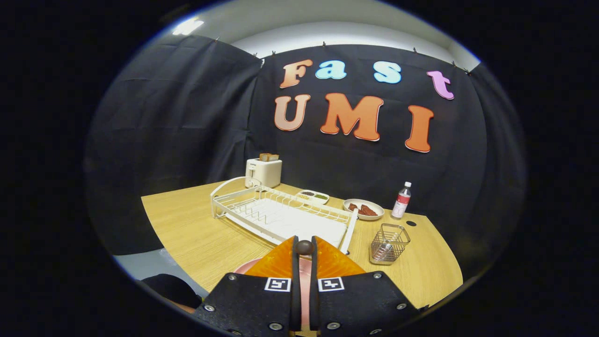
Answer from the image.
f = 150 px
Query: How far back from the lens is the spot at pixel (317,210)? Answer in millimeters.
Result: About 551 mm.
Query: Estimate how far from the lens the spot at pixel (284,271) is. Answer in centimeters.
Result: Around 8.0 cm.
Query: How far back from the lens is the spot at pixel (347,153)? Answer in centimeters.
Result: Roughly 79.7 cm from the viewpoint.
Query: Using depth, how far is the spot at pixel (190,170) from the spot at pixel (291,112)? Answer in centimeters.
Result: Estimated: 79.4 cm.
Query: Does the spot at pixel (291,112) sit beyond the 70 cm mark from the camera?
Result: Yes.
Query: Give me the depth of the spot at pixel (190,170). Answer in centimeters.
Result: Close to 79.7 cm.
